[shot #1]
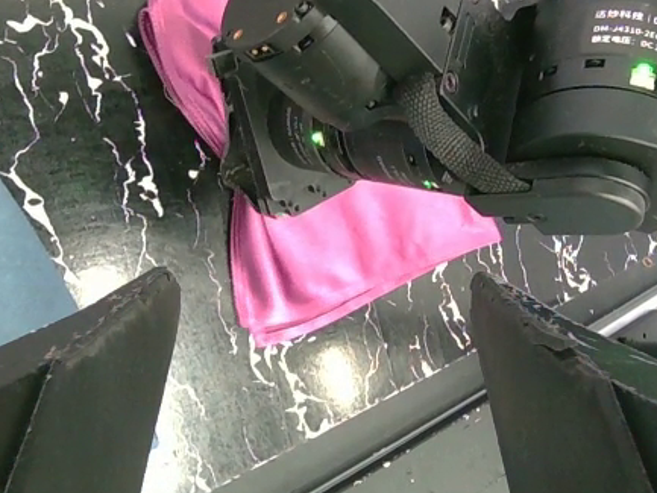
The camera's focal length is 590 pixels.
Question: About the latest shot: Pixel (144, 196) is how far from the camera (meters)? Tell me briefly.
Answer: Close to 0.374 meters.

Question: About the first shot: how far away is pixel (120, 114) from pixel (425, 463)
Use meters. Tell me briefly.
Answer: Close to 0.339 meters.

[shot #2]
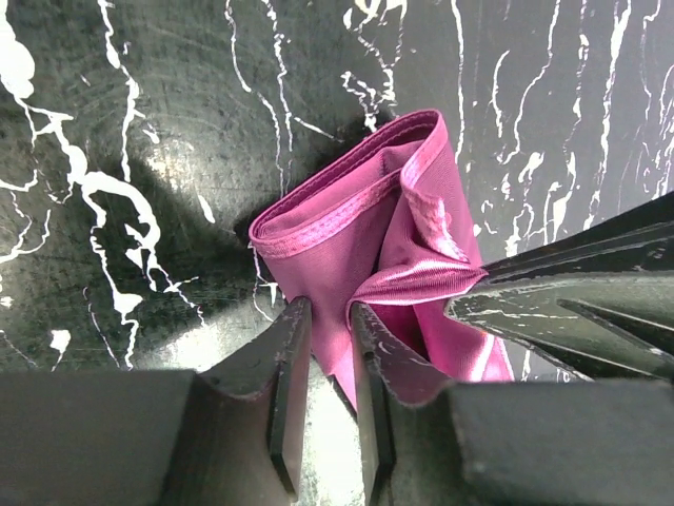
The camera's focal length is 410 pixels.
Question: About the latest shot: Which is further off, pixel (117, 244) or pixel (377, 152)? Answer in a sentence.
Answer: Pixel (377, 152) is more distant.

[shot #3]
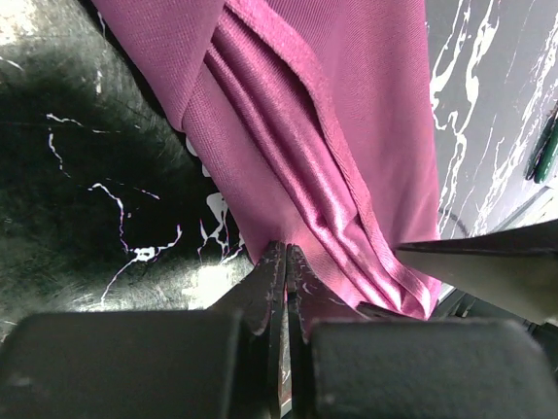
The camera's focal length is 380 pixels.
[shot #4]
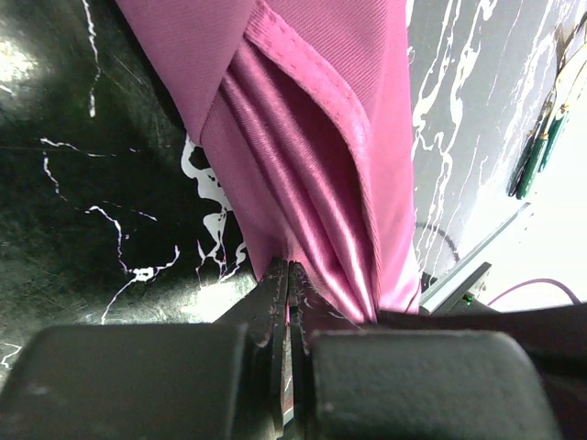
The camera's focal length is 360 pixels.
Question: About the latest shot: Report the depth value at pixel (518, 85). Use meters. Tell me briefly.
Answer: Maybe 0.284 meters.

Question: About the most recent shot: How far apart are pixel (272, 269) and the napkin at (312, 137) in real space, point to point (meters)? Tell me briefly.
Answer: Best guess: 0.048 meters.

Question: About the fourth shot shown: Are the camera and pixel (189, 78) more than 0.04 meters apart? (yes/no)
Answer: Yes.

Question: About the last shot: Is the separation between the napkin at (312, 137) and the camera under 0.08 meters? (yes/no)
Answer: No.

